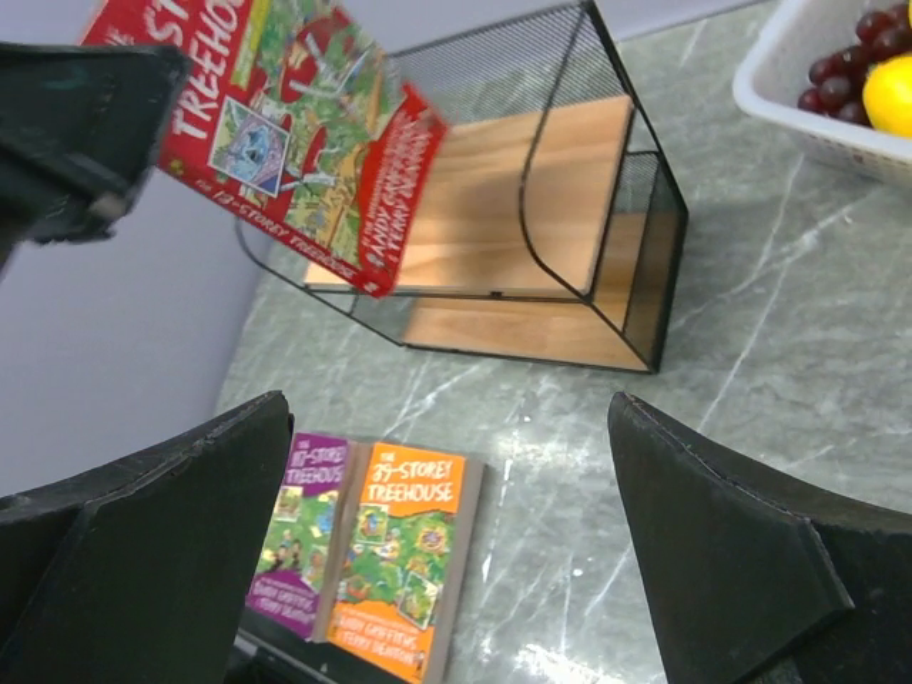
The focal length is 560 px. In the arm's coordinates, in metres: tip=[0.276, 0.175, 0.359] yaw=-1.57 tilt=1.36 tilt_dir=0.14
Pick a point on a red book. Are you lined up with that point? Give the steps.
Red book: at (302, 131)
Where the gripper would land, going straight down: (723, 534)
Gap right in the picture ~ -0.125 m
Gap up in the picture ~ 0.193 m
Picture right, in the arm's axes = (cos(yaw), sin(yaw)) = (cos(-1.57), sin(-1.57)) = (0.001, -1.000)
Picture up, in the arm's axes = (-sin(yaw), cos(yaw)) = (1.000, 0.001)
Move = gap right * picture right + gap up * picture up = -0.125 * (0.001, -1.000) + 0.193 * (1.000, 0.001) = (0.193, 0.125) m
New position = tip + move = (0.276, 0.175) + (0.193, 0.125) = (0.469, 0.300) m
Distance to move = sqrt(0.193**2 + 0.125**2) = 0.230 m
Lined up (within 0.02 m)? 0.230 >= 0.02, so no
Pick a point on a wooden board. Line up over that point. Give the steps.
Wooden board: at (466, 248)
Where the gripper would land, going straight down: (723, 534)
Gap right in the picture ~ -0.114 m
Gap up in the picture ~ 0.196 m
Picture right, in the arm's axes = (cos(yaw), sin(yaw)) = (cos(-1.57), sin(-1.57)) = (0.001, -1.000)
Picture up, in the arm's axes = (-sin(yaw), cos(yaw)) = (1.000, 0.001)
Move = gap right * picture right + gap up * picture up = -0.114 * (0.001, -1.000) + 0.196 * (1.000, 0.001) = (0.196, 0.114) m
New position = tip + move = (0.276, 0.175) + (0.196, 0.114) = (0.472, 0.289) m
Distance to move = sqrt(0.196**2 + 0.114**2) = 0.227 m
Lined up already (within 0.02 m)? 0.227 >= 0.02, so no
